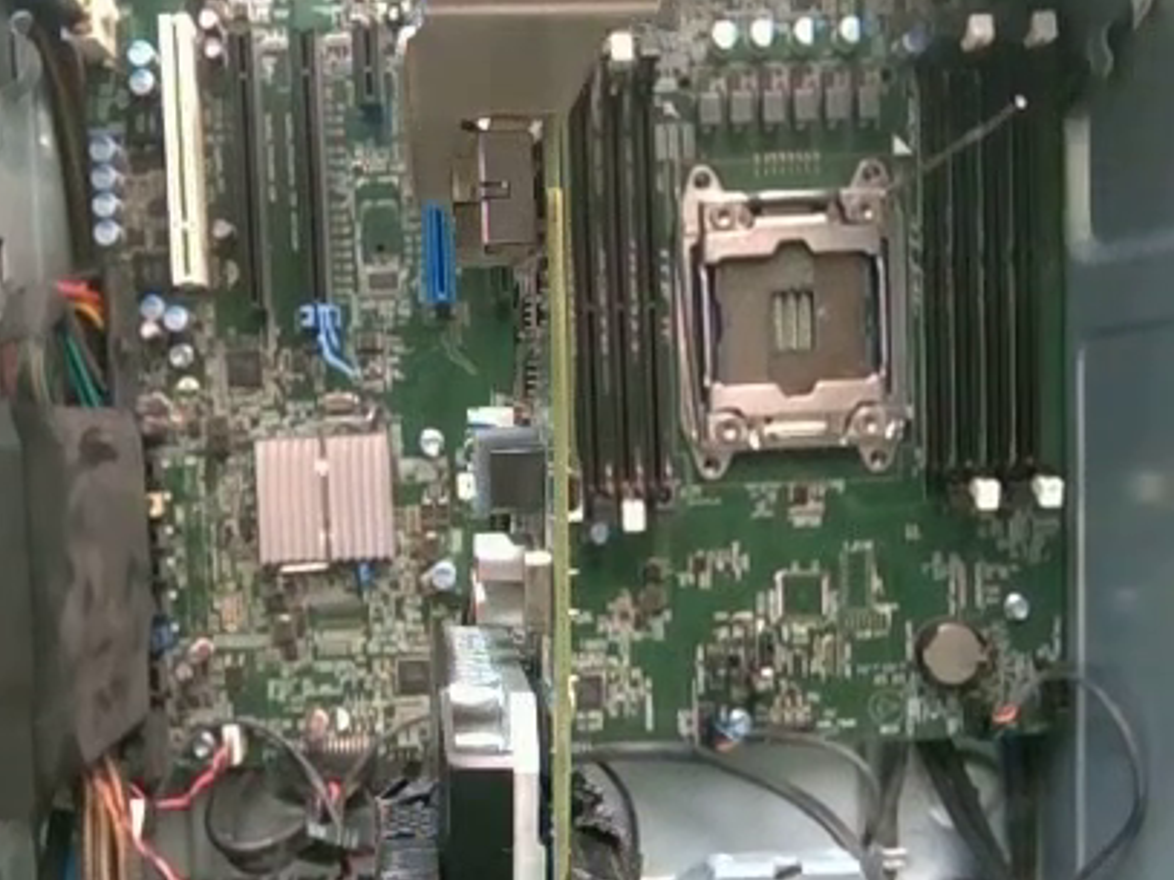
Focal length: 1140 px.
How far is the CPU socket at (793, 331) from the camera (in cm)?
37.3
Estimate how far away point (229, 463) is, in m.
0.382
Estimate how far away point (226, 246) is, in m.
0.375
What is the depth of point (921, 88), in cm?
37.1
